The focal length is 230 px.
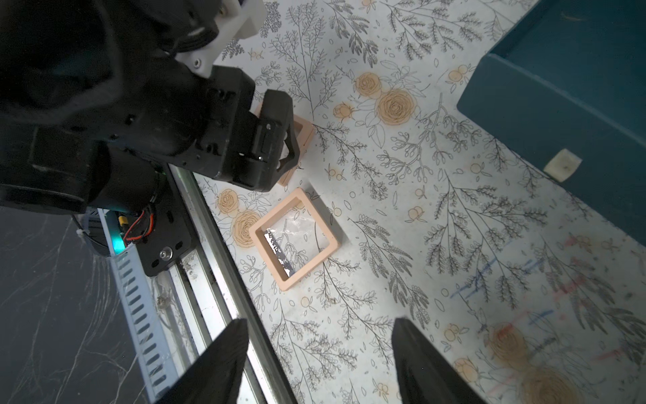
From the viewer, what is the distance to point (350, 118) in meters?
0.251

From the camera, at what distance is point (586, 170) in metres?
0.167

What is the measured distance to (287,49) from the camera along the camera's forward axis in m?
0.286

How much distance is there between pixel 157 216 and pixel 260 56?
0.227m

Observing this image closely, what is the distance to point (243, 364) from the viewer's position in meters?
0.092

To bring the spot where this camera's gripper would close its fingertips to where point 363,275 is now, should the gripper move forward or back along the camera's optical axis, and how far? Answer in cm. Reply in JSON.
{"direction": "forward", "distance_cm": 12.3}

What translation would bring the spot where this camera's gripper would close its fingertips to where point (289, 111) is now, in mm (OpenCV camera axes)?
(-22, -110, 63)

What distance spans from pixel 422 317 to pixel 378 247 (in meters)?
0.068

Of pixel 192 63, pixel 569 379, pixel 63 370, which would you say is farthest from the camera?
pixel 63 370

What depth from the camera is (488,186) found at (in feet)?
0.683

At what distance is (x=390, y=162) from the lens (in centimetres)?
23.2

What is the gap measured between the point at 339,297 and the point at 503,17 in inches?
12.43

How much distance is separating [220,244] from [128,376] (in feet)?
0.548

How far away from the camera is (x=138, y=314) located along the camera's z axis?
10.28 inches

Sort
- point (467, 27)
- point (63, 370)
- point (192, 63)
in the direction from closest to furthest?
point (192, 63) < point (467, 27) < point (63, 370)

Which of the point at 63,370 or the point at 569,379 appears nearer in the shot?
the point at 569,379

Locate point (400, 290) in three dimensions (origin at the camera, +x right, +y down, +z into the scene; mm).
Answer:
(75, 76, 209)

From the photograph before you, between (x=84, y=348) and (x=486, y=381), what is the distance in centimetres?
42.6

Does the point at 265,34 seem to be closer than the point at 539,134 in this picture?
No

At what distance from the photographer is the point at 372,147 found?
23.9 centimetres

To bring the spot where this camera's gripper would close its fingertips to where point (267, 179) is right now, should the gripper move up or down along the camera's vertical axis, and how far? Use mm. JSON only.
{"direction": "up", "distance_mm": 65}

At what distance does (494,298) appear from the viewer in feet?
0.629

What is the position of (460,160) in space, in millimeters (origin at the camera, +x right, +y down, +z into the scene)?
(136, -37, 217)

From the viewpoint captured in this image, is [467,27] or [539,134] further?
[467,27]

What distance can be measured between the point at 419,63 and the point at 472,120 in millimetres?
81

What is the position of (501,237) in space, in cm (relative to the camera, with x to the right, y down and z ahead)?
(16.0, 3.0, 19.9)

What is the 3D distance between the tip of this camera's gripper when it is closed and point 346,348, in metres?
0.140
